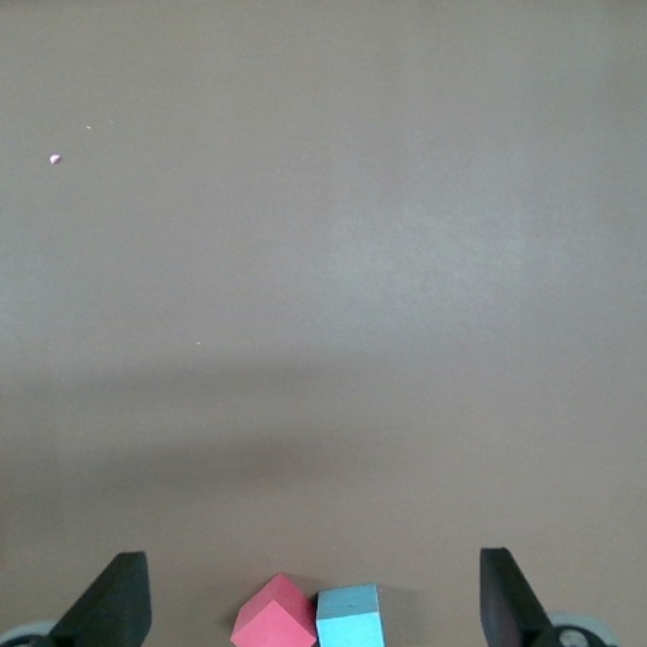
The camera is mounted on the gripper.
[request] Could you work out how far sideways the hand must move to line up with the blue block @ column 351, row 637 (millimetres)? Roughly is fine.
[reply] 13mm to the right.
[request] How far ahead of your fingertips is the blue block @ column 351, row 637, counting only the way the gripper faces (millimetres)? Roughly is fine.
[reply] 355mm.
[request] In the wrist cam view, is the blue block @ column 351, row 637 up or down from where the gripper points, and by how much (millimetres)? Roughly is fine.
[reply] 261mm down.
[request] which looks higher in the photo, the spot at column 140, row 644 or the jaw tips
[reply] The jaw tips.
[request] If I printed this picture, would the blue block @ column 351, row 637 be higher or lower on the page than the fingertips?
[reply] Lower.
